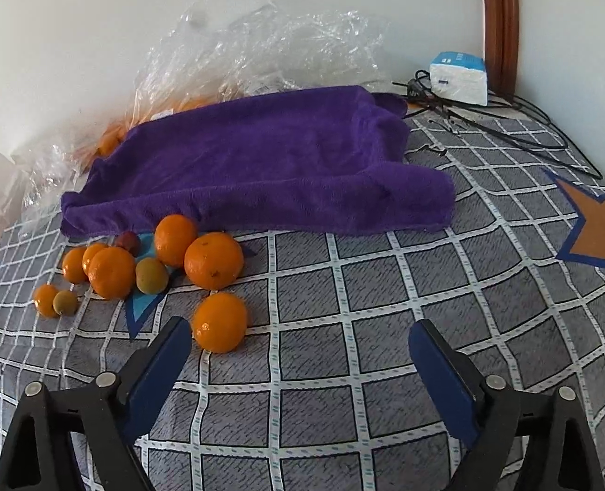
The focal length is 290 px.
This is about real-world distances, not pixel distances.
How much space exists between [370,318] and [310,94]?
0.945 feet

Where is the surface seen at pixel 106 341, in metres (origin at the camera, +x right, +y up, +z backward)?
(-0.144, -0.072, -0.168)

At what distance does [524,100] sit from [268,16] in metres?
0.487

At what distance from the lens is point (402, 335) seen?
149 mm

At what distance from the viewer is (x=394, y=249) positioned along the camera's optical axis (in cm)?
18.7

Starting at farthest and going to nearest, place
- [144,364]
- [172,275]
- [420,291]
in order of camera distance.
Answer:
[172,275], [420,291], [144,364]

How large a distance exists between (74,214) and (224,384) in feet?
0.818

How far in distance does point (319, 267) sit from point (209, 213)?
9.8cm

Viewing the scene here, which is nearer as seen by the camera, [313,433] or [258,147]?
[313,433]

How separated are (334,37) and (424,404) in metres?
0.438

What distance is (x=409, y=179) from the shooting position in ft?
0.584

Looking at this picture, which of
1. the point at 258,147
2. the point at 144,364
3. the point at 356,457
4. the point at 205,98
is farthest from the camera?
the point at 205,98

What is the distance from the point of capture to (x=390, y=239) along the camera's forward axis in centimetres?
19.4

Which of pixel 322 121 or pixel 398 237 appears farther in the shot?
pixel 322 121

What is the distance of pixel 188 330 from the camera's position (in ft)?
0.340

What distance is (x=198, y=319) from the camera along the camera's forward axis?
0.496ft

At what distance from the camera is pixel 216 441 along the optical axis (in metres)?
0.119

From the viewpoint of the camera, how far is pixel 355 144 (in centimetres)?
27.3

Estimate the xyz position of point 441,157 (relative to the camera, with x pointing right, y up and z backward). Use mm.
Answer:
(130, 82, -239)

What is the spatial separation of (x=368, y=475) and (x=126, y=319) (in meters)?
0.189

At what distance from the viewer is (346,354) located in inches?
5.81

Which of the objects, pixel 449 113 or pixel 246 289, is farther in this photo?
pixel 449 113

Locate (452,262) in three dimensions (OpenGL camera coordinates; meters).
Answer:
(0.098, -0.011, -0.170)
